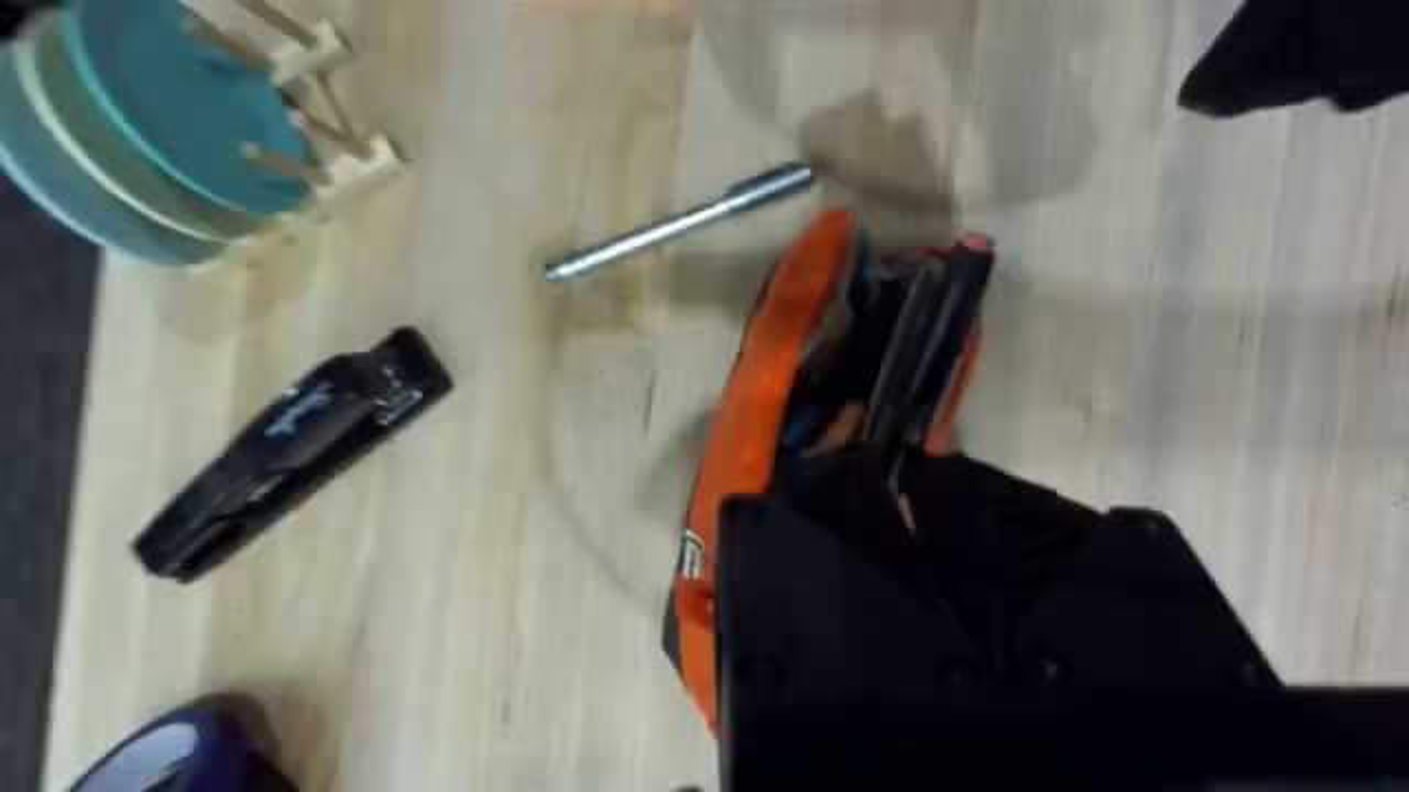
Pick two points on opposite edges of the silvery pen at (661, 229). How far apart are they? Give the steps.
True size ≈ 14.2 cm
Opposite edges: (544, 276), (812, 169)
Apparent size = √((812 - 544)² + (276 - 169)²) = 289 px
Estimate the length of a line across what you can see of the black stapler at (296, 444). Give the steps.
True size ≈ 17.6 cm
Opposite edges: (141, 561), (428, 346)
Apparent size = √((428 - 141)² + (561 - 346)²) = 359 px
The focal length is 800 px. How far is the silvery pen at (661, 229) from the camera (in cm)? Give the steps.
Depth = focal length · true size / apparent size = 800 · 14.2 / 289 = 39.3 cm
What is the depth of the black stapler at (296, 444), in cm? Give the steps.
Depth = focal length · true size / apparent size = 800 · 17.6 / 359 = 39.2 cm
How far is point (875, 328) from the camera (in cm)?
35.8
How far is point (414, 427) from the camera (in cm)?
42.0
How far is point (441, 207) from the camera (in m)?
0.418
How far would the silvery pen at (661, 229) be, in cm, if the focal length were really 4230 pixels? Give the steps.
Depth = focal length · true size / apparent size = 4230 · 14.2 / 289 = 207.8 cm
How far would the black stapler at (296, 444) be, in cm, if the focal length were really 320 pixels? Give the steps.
Depth = focal length · true size / apparent size = 320 · 17.6 / 359 = 15.7 cm
